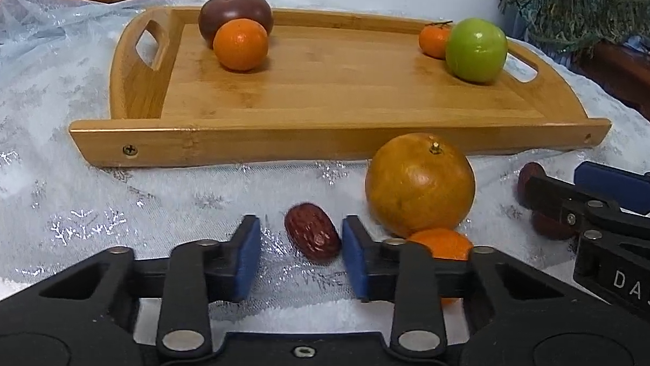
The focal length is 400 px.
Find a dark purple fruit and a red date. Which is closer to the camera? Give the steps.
Dark purple fruit: pixel (236, 13), depth ≈ 32.5 cm
Red date: pixel (311, 238), depth ≈ 16.3 cm
Comparison: 16.3 < 32.5
Closer to the camera: red date
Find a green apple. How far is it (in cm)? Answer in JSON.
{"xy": [475, 49], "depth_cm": 32.5}
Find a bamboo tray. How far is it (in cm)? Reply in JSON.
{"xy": [360, 140], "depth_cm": 21.8}
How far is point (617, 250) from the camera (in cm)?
9.8
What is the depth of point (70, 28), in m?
0.388
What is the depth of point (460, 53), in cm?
33.4
